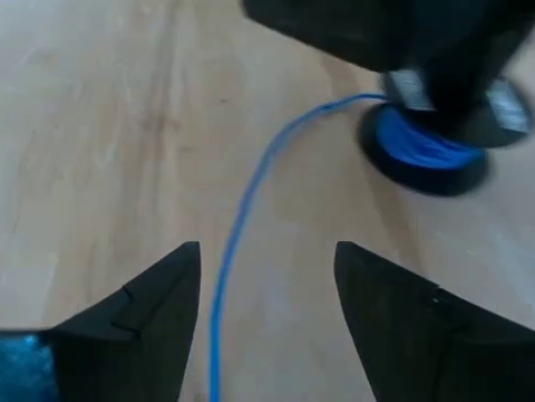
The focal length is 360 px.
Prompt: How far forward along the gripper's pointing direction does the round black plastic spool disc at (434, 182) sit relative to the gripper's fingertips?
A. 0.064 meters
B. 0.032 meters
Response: A

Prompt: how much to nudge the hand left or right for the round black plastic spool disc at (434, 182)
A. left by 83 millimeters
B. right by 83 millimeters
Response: B

